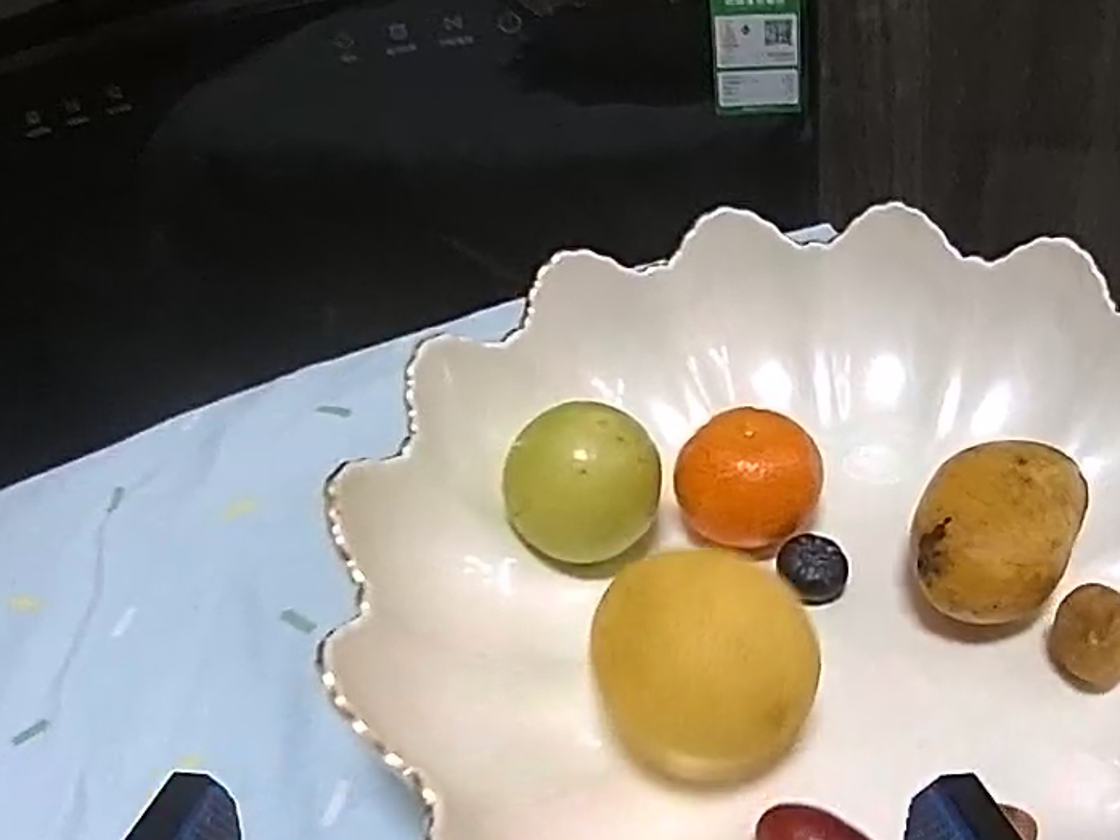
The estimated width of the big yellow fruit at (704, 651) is 54 mm.
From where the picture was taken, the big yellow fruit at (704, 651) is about 221 mm away.
